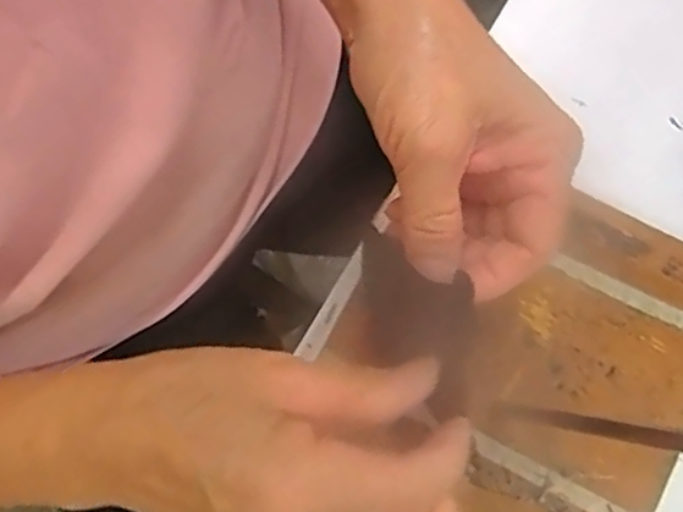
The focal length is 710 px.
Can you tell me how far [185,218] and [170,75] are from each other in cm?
8.6

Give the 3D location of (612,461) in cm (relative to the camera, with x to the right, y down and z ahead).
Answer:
(13.2, 10.0, 33.9)

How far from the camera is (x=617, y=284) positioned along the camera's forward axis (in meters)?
0.354

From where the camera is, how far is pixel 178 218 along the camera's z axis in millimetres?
351

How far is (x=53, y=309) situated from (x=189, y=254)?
0.083 meters

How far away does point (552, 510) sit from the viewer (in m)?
0.336

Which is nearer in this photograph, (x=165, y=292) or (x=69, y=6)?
(x=69, y=6)

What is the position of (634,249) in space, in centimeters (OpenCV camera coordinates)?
(15.2, -0.3, 35.7)

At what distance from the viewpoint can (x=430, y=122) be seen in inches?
8.48

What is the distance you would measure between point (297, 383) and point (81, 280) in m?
0.136

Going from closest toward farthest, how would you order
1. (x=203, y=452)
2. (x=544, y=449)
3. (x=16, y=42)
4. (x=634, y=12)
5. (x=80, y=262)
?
(x=203, y=452), (x=16, y=42), (x=80, y=262), (x=544, y=449), (x=634, y=12)

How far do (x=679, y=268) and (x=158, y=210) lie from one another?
26.2cm

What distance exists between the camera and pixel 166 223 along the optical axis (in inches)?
13.62

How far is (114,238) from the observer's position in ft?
1.045

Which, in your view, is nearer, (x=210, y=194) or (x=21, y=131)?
(x=21, y=131)

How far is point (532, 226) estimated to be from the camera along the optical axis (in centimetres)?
23.1

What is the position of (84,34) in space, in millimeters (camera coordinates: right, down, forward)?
(-89, -77, 249)

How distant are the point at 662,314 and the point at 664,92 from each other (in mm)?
129

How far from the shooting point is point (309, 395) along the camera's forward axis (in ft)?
0.735

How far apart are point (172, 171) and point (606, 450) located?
9.70 inches

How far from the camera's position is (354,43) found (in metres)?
0.239

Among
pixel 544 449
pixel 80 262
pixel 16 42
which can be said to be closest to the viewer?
pixel 16 42
